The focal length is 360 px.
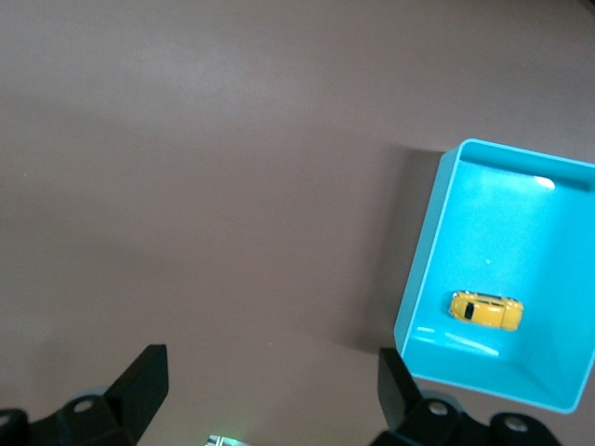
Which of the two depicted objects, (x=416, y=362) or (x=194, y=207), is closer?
(x=416, y=362)

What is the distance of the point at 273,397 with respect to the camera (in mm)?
611

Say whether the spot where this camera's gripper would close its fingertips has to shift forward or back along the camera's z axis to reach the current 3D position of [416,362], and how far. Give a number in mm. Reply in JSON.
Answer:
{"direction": "forward", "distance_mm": 343}

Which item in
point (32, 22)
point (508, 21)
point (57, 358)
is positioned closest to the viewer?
point (508, 21)

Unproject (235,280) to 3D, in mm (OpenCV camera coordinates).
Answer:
(-105, 91, 588)

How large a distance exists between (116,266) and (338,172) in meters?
0.401

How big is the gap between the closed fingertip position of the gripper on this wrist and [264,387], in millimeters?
499

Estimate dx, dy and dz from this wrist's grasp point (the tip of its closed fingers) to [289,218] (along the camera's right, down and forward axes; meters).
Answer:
(-0.005, -0.069, 0.403)

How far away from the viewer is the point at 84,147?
1.900 ft

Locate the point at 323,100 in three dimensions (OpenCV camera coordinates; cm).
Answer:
(3.6, -18.6, 53.9)

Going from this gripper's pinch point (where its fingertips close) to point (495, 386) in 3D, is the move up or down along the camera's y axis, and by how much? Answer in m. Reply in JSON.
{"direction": "down", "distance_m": 0.161}

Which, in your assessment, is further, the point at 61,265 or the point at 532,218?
the point at 61,265

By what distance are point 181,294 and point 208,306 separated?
50 millimetres

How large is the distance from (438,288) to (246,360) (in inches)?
13.22

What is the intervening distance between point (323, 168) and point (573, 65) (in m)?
0.380

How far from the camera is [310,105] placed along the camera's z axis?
1.778 ft

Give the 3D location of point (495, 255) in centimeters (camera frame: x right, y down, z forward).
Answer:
(29.9, 4.7, 54.7)

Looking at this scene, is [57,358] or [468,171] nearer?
[468,171]

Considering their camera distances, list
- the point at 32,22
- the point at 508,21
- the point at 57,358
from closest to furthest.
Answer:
1. the point at 508,21
2. the point at 32,22
3. the point at 57,358

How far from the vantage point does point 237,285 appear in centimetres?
58.9

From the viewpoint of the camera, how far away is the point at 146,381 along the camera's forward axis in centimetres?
12.9

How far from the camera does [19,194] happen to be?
1.965ft

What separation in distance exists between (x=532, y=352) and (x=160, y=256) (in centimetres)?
61.1

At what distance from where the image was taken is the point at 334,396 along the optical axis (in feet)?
1.974

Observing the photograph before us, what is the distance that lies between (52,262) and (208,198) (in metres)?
0.301

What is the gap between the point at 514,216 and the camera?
0.537 metres

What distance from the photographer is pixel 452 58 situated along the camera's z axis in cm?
51.7
